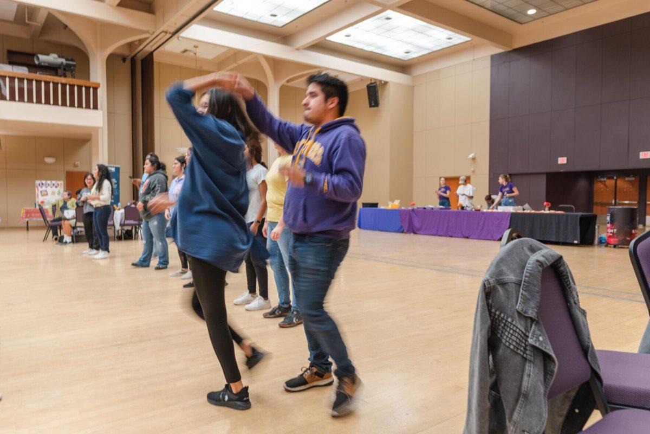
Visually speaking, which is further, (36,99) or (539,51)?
(539,51)

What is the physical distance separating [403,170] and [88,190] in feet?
38.4

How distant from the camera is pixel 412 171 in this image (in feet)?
57.9

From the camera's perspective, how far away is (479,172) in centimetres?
1536

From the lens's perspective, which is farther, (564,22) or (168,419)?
(564,22)

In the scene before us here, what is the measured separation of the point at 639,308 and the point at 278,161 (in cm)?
321

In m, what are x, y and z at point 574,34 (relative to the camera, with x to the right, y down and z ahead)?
(7.25, -5.28, 12.84)

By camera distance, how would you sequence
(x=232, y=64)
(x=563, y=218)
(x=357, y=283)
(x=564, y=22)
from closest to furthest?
(x=357, y=283) < (x=563, y=218) < (x=564, y=22) < (x=232, y=64)

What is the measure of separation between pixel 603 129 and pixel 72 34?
16.2 meters

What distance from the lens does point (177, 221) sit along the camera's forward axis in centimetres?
182

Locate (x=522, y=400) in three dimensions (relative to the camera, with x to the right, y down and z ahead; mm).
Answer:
(458, 423, 1022)

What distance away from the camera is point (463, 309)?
3.66m

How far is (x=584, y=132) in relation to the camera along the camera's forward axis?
41.7 ft

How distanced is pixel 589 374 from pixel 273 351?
182 centimetres

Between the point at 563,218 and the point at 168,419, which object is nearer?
the point at 168,419

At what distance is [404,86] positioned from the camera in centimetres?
1716

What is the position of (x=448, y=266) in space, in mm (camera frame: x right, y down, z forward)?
(1704, 675, 6082)

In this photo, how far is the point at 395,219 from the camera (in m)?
12.6

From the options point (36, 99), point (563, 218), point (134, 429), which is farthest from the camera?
point (36, 99)

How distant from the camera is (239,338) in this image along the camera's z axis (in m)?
2.15

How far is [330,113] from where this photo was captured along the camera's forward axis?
195cm

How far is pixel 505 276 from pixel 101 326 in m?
3.03

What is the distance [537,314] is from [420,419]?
102 centimetres
